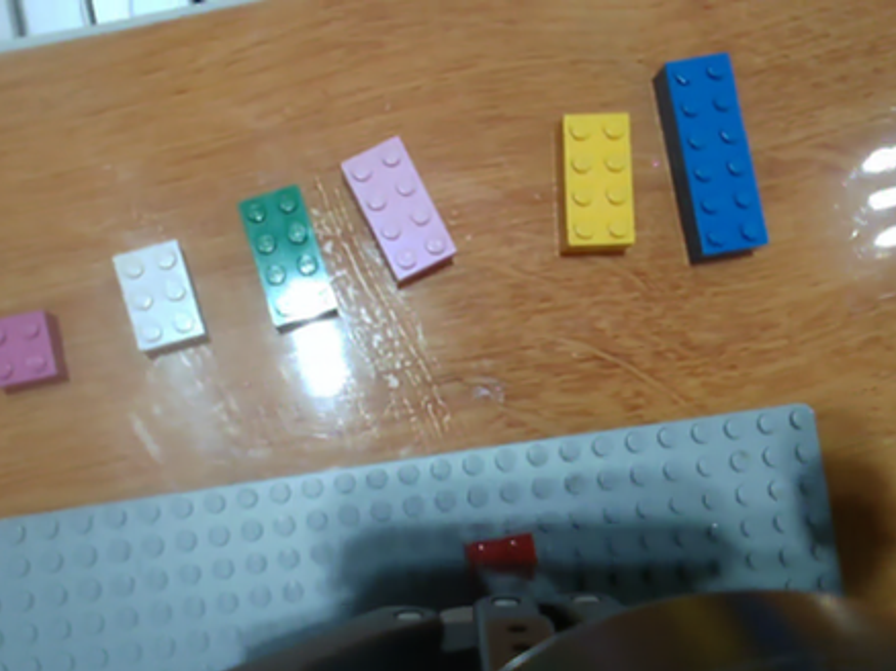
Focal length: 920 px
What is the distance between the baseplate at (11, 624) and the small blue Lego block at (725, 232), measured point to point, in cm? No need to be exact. It comes to 20cm.
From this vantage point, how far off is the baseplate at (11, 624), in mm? Roughly 222mm.
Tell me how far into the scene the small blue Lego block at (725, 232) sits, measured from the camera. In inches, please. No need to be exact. Around 9in.
